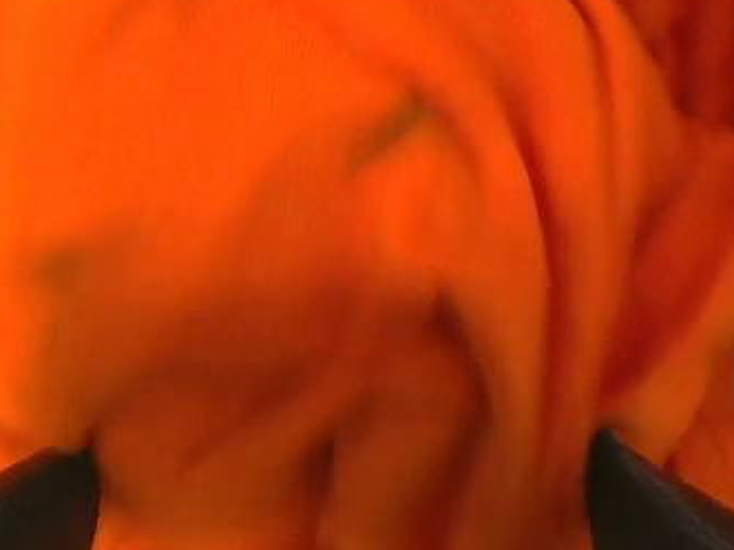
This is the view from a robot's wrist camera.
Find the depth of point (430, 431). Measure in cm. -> Close to 13.7cm.
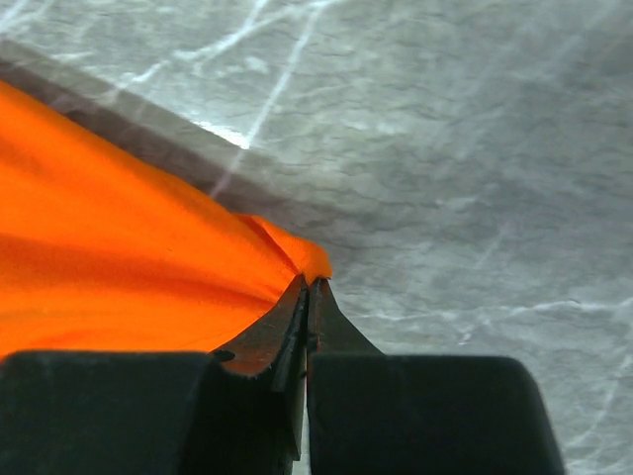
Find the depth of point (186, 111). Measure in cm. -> Close to 16.7cm.
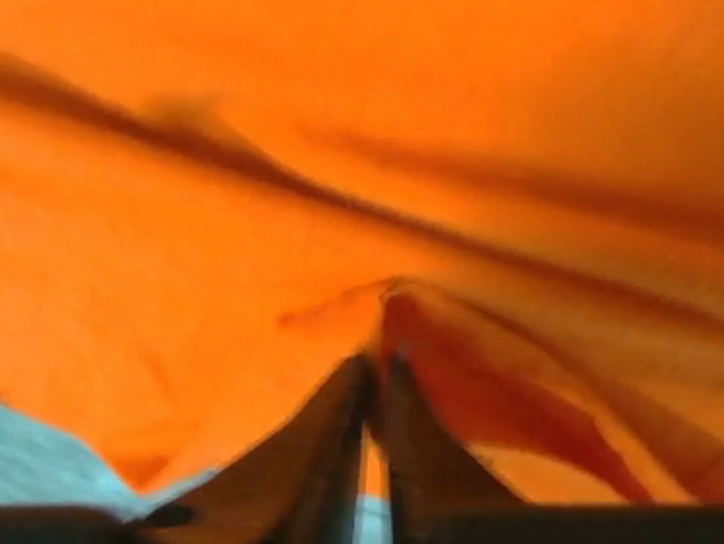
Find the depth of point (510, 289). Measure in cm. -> Close to 14.4cm.
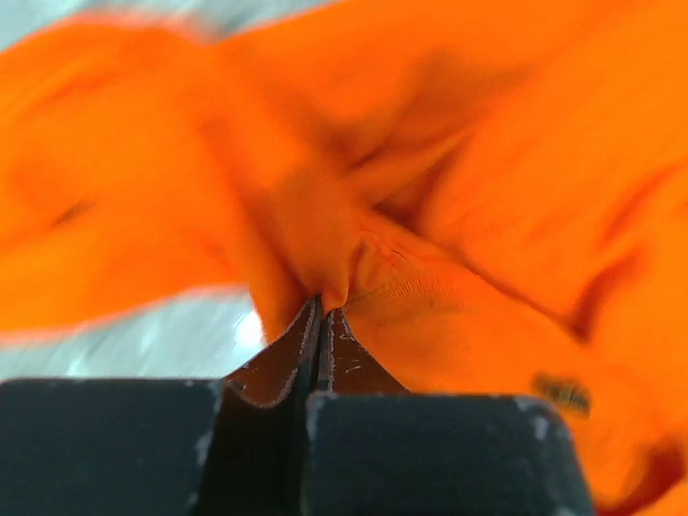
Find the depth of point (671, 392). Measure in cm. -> Close to 19.0cm.
